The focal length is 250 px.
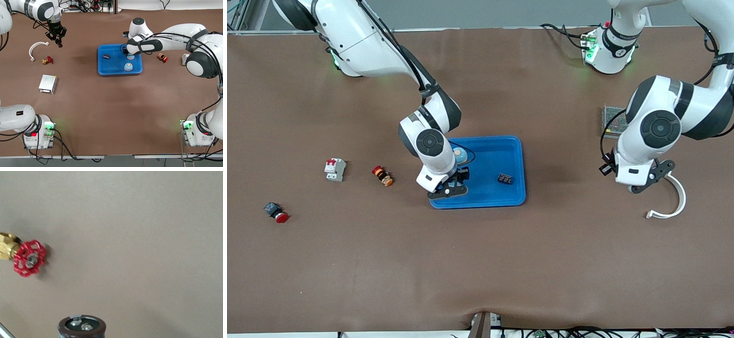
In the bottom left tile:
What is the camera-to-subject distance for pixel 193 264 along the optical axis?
315mm

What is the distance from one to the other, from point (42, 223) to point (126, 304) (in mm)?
162

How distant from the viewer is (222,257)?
0.308 m

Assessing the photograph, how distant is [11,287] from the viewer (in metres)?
0.370

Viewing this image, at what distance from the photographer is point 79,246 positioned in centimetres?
34.1

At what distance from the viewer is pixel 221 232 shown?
30.5cm

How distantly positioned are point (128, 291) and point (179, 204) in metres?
0.128

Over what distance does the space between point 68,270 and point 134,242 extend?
100 mm

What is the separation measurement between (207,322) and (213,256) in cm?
8.6

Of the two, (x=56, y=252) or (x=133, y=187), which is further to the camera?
(x=56, y=252)

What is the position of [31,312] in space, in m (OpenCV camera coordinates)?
(-0.122, 0.088, 0.368)

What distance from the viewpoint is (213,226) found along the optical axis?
306 millimetres

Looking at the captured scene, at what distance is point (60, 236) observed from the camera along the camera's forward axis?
344 mm

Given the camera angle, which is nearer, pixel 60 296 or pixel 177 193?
pixel 177 193

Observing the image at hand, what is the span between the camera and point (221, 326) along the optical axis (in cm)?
31.7

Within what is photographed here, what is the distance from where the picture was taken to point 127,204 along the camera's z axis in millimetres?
322

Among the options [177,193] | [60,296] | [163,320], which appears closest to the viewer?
[177,193]

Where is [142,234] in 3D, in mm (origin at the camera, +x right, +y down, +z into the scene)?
(39, -26, 323)

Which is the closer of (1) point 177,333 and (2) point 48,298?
(1) point 177,333

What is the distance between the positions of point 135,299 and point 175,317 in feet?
0.189

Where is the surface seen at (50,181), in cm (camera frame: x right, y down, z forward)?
(-8.2, -9.8, 33.7)

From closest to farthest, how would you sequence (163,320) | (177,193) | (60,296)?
(177,193) < (163,320) < (60,296)

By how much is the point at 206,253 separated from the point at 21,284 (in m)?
0.261
